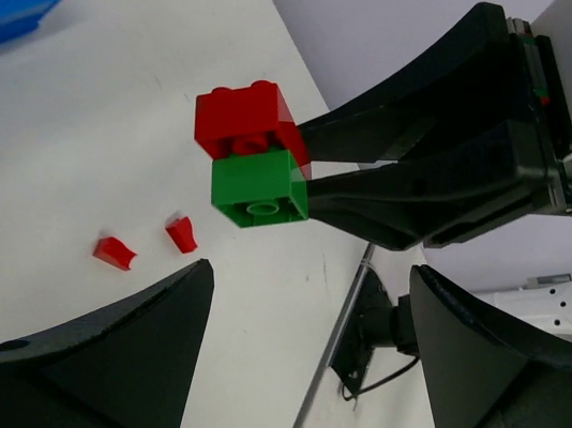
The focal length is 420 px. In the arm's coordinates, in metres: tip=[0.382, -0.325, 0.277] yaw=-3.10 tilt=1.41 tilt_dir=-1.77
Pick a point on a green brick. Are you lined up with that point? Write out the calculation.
Green brick: at (257, 189)
Spot straight below the gripper: (11, 325)
Gap right in the image ≈ -0.016 m (measured in the arm's xy plane; from this camera angle, the point appears right of the landing spot)
Gap up in the image ≈ 0.029 m
Image right, in the arm's axes = (cos(yaw), sin(yaw)) = (cos(-3.10), sin(-3.10)) = (-0.999, -0.042)
Image up, in the arm's axes = (-sin(yaw), cos(yaw)) = (0.042, -0.999)
Move = gap right × image right + gap up × image up = -0.016 × (-0.999, -0.042) + 0.029 × (0.042, -0.999) = (0.017, -0.028) m
New position = tip + move = (0.382, -0.325) + (0.017, -0.028) = (0.399, -0.353) m
Distance to move = √(0.017² + (-0.028)²) = 0.033 m
Lined up (within 0.02 m)? 0.033 ≥ 0.02, so no
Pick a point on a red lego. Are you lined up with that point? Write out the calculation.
Red lego: at (247, 120)
Spot straight below the gripper: (11, 325)
Gap right in the image ≈ -0.030 m (measured in the arm's xy plane; from this camera angle, the point appears right of the landing spot)
Gap up in the image ≈ 0.048 m
Image right, in the arm's axes = (cos(yaw), sin(yaw)) = (cos(-3.10), sin(-3.10)) = (-0.999, -0.042)
Image up, in the arm's axes = (-sin(yaw), cos(yaw)) = (0.042, -0.999)
Move = gap right × image right + gap up × image up = -0.030 × (-0.999, -0.042) + 0.048 × (0.042, -0.999) = (0.032, -0.047) m
New position = tip + move = (0.382, -0.325) + (0.032, -0.047) = (0.414, -0.372) m
Distance to move = √(0.032² + (-0.047)²) = 0.057 m
Lined up (within 0.02 m)? 0.057 ≥ 0.02, so no
